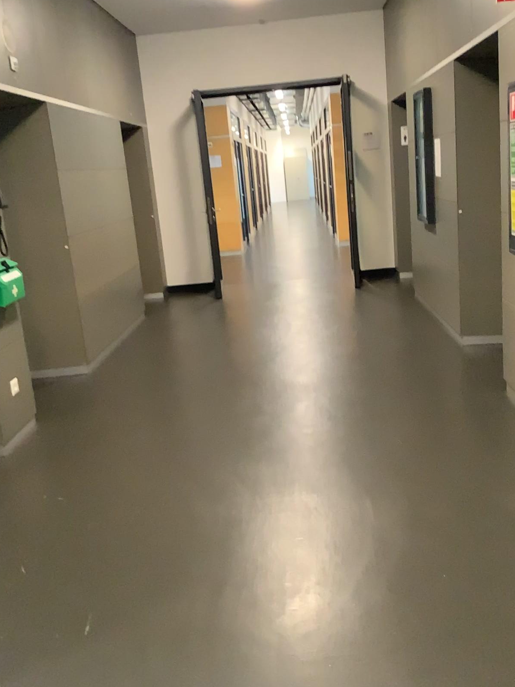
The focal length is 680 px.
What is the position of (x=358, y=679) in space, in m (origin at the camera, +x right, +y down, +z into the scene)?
(0.29, 0.97, 2.01)

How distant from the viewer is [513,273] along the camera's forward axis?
390 centimetres

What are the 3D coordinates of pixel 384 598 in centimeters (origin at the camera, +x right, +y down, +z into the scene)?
(43, 87, 235)

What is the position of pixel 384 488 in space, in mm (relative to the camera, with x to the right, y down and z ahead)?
(576, 658, 3115)

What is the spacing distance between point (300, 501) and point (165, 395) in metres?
1.90

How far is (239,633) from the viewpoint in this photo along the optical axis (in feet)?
7.38

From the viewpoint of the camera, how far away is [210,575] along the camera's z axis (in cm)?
259

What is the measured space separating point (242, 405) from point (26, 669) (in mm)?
2375

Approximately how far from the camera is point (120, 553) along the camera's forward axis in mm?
2797

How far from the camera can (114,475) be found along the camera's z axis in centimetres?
354

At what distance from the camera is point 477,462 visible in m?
3.26

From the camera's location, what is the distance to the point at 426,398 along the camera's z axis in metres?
4.19

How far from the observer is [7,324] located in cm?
404

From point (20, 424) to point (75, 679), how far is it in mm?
2325

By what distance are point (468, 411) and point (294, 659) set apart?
2191 mm

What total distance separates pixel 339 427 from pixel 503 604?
1.69 m

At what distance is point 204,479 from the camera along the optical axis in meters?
3.40

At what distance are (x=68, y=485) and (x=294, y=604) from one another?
1.55m
